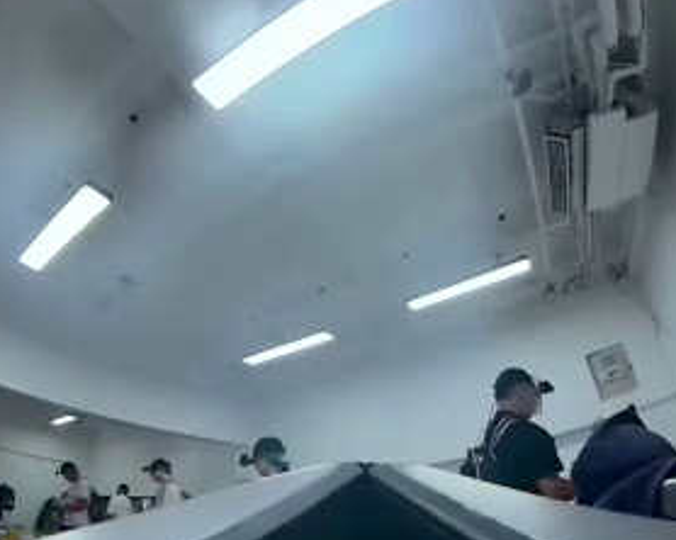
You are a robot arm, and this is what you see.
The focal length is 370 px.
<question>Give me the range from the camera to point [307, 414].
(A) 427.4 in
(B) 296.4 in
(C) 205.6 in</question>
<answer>(C) 205.6 in</answer>
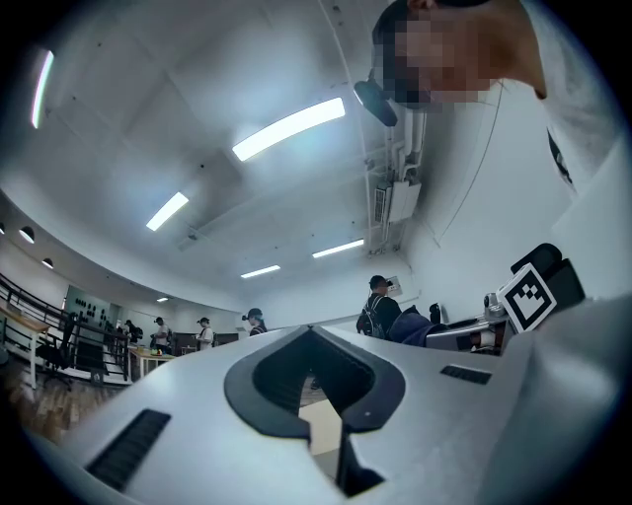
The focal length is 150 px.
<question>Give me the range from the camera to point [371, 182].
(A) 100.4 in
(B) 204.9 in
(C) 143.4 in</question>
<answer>(A) 100.4 in</answer>
